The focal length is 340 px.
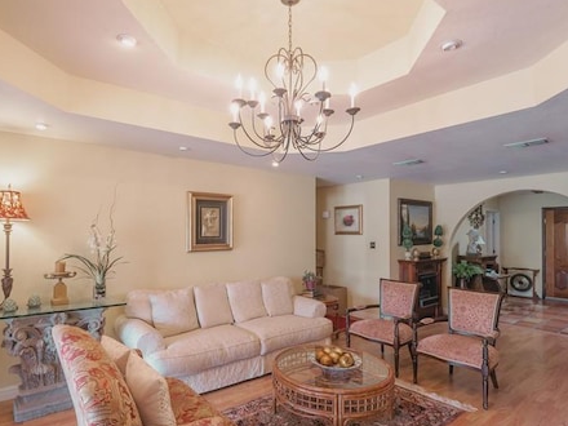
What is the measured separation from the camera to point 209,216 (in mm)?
4253

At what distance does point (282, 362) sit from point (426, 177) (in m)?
4.42

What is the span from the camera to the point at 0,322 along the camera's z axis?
9.34 ft

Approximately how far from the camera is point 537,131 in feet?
11.0

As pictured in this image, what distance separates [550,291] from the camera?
7.82 m

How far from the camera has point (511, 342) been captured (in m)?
4.81

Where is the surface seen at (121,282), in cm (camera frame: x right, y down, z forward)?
(-178, 76, 355)

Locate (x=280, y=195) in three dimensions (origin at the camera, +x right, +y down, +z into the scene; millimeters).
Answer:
(-72, -236, 5032)

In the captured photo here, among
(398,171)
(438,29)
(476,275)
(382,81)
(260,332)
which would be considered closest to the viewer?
(438,29)

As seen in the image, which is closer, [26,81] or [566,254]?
[26,81]

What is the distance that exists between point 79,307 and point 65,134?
163 centimetres

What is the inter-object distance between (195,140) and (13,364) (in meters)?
2.67

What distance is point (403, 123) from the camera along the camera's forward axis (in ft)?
11.4

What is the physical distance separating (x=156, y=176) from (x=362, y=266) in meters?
3.86

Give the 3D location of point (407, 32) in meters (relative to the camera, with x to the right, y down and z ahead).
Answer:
(0.86, -1.26, 2.58)

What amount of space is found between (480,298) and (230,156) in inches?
121

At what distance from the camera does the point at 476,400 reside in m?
3.05

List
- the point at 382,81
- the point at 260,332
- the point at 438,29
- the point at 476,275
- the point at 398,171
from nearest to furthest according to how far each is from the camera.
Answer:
1. the point at 438,29
2. the point at 382,81
3. the point at 260,332
4. the point at 398,171
5. the point at 476,275

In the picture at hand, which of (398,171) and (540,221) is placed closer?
(398,171)

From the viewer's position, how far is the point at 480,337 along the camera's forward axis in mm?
3418

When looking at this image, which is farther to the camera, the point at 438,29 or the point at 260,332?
the point at 260,332

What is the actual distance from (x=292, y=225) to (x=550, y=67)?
333 centimetres

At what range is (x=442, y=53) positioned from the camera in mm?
2411
